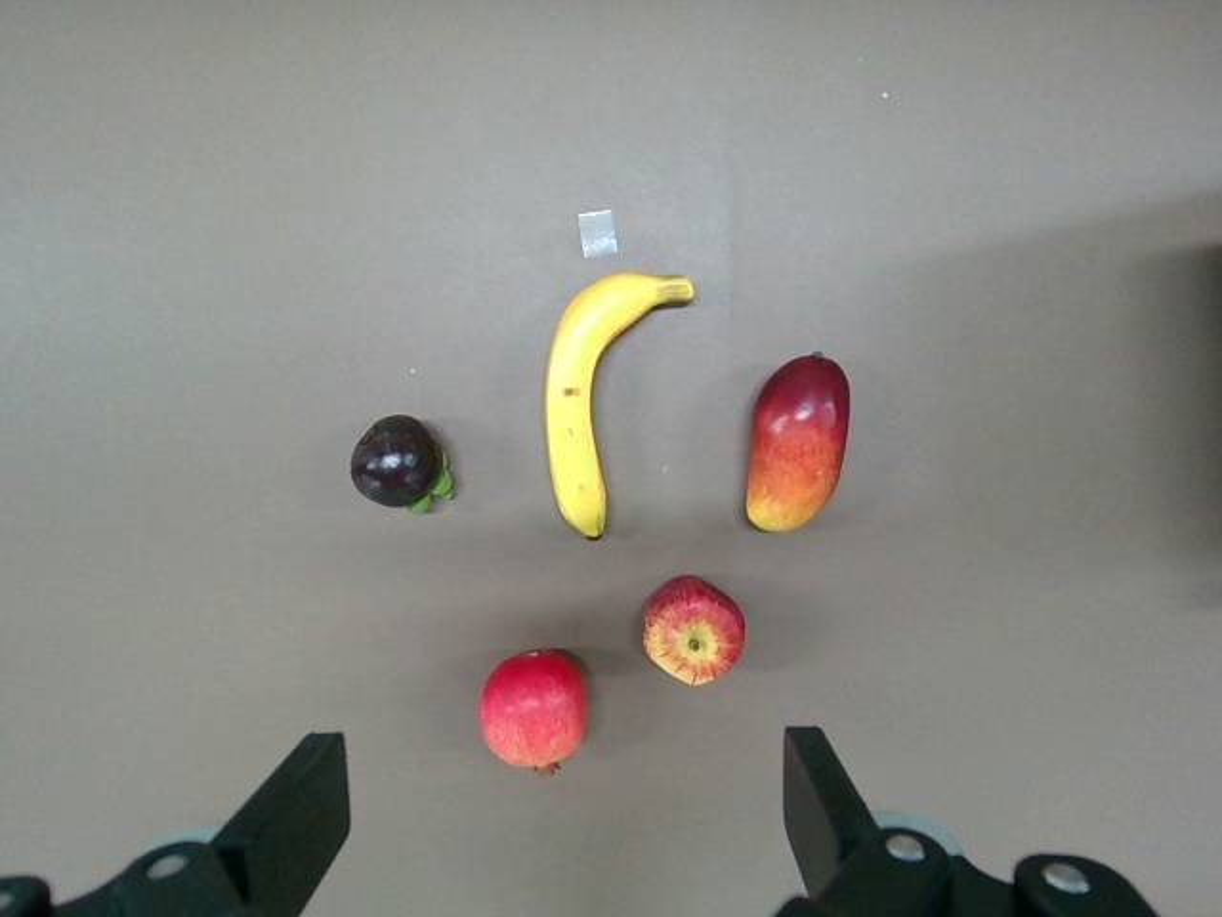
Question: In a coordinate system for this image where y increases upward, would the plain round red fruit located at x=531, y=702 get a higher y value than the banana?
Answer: No.

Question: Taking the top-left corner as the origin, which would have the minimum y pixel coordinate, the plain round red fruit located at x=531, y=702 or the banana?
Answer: The banana.

